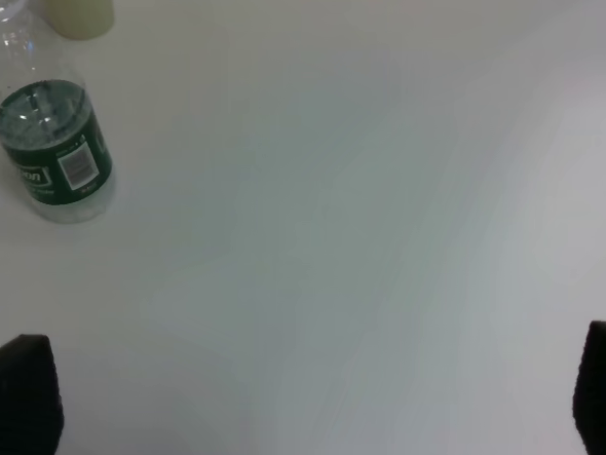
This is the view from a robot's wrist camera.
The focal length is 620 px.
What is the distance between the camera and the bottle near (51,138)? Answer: 0.369 m.
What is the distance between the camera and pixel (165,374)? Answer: 0.357 m.
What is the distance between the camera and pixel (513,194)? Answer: 0.451 m.
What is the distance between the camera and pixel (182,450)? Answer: 0.331 m.
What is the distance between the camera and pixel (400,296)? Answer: 0.395 m.
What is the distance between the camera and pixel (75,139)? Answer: 0.381 m.
